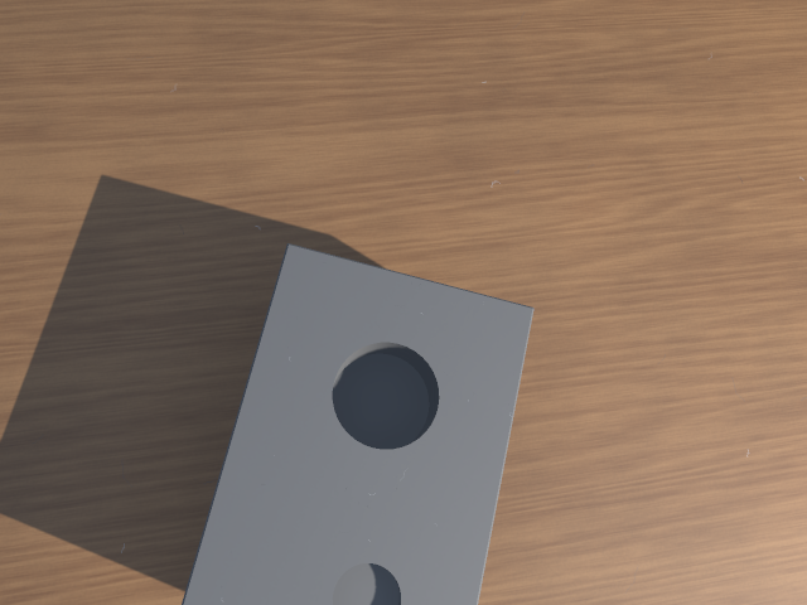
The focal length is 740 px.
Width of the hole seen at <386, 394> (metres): 0.026 metres
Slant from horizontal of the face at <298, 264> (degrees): 0 degrees
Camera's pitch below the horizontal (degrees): 74 degrees
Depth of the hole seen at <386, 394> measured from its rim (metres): 0.015 metres
